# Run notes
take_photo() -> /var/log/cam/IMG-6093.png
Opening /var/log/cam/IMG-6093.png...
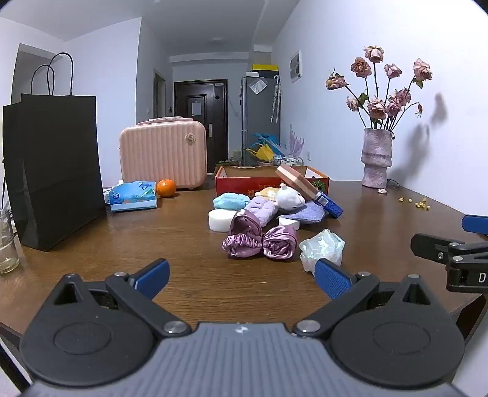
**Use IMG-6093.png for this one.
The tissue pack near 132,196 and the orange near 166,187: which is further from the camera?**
orange

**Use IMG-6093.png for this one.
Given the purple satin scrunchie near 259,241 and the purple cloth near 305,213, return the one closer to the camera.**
purple satin scrunchie

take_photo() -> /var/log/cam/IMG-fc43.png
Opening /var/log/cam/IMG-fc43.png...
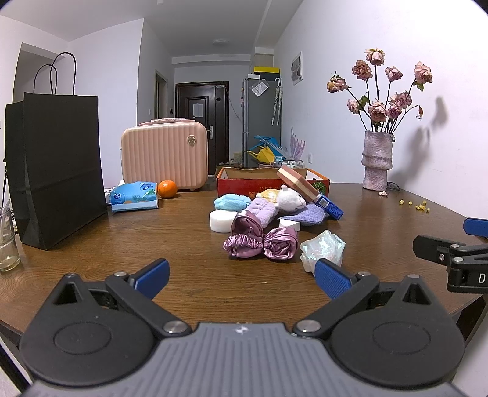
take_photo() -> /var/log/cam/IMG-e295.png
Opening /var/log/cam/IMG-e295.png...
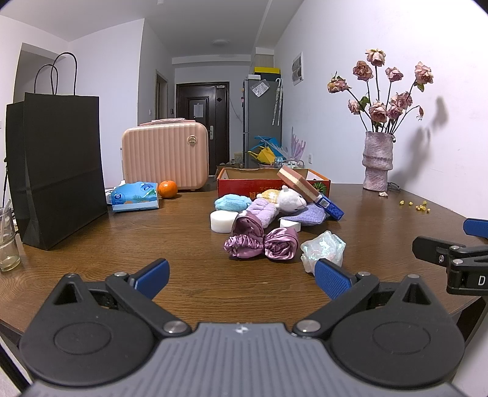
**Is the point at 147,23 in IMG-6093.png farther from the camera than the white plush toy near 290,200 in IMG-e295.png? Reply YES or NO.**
YES

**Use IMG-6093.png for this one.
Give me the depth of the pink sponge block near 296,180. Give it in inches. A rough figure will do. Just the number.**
18

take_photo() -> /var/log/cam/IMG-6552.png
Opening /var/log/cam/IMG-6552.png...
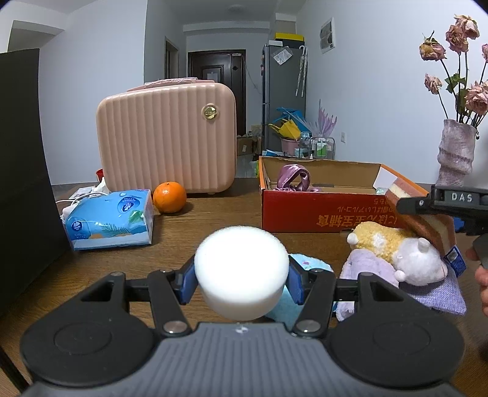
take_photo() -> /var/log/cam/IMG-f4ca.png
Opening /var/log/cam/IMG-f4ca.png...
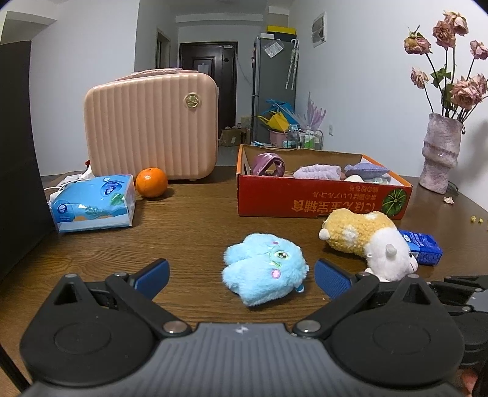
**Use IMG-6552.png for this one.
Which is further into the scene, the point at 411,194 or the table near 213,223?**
table near 213,223

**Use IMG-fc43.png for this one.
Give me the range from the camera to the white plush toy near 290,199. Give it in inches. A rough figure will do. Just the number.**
18

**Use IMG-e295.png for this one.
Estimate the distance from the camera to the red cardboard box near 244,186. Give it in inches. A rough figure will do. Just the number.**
25

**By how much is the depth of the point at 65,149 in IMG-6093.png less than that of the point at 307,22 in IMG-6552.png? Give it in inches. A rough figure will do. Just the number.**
71

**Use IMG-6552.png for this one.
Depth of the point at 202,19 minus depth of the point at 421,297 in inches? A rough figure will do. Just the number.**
120

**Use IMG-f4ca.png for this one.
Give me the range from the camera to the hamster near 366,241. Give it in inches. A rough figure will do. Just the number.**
10

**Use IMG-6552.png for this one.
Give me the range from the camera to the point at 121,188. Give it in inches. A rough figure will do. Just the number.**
18

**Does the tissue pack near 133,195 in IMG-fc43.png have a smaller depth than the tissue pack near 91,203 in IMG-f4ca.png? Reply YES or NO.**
NO

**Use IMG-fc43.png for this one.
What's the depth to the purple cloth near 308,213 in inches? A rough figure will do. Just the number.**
18

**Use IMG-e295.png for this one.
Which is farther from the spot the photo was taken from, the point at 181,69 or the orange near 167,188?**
point at 181,69

